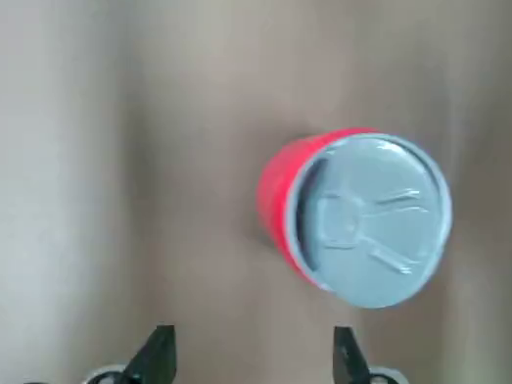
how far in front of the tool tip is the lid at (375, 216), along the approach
Something like 22.6 centimeters.
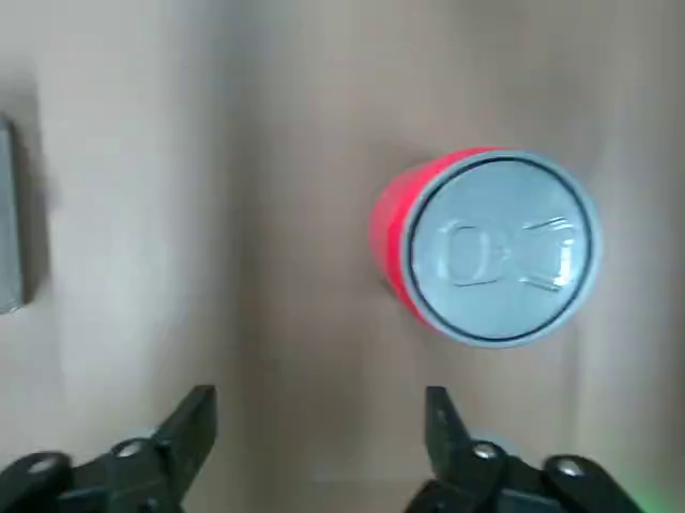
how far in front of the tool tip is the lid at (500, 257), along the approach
Something like 19.6 centimeters.
